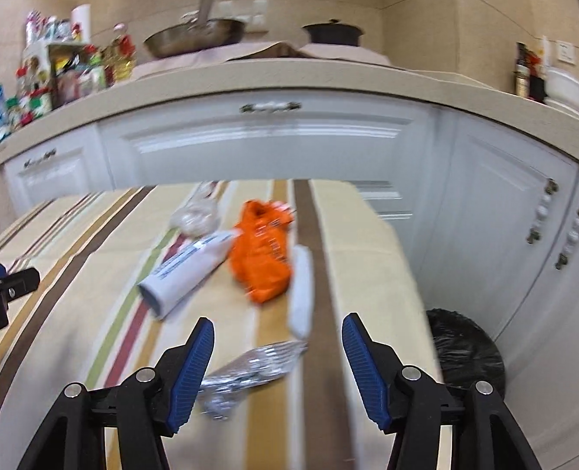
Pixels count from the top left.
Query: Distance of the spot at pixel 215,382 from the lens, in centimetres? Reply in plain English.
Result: The spot at pixel 215,382 appears at a camera distance of 12.3 cm.
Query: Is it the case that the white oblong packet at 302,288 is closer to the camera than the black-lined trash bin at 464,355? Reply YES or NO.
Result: YES
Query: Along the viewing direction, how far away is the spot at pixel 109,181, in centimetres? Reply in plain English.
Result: The depth of the spot at pixel 109,181 is 51.9 cm.
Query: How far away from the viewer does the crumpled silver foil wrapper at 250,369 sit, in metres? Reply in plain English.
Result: The depth of the crumpled silver foil wrapper at 250,369 is 0.139 m.
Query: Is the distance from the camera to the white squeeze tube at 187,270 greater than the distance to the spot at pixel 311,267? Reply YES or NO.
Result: NO
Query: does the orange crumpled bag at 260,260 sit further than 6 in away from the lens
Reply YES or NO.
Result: YES
